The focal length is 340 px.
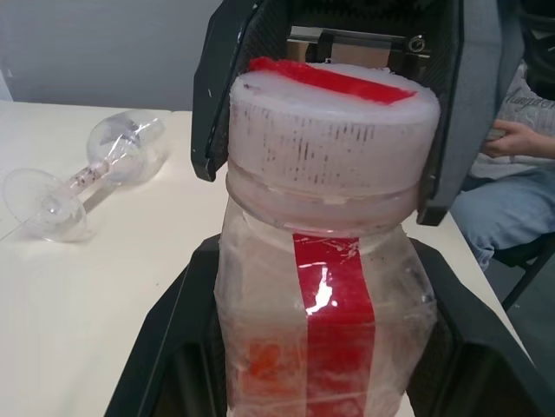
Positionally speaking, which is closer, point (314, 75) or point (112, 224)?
point (314, 75)

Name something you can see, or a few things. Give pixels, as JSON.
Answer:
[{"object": "seated person", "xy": [520, 140]}]

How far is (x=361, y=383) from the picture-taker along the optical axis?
6.2 centimetres

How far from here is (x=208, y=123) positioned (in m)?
0.062

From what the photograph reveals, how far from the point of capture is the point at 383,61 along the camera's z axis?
0.341 feet

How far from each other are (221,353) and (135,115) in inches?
14.48

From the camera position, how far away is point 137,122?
1.198 feet

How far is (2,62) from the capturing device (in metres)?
0.658

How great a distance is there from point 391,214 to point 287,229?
19mm

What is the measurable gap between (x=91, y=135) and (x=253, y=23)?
0.320 meters

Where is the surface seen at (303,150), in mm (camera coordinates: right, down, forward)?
(4, -9, 54)

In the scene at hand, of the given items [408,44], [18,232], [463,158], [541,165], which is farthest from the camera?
[541,165]

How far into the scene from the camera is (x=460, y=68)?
0.062 meters

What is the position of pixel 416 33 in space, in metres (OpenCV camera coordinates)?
(0.038, -0.049, 0.094)

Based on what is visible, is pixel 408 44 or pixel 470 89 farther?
pixel 408 44

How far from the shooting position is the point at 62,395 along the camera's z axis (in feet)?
0.572

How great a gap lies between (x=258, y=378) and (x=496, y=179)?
3.551 ft

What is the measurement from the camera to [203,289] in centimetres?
6.5
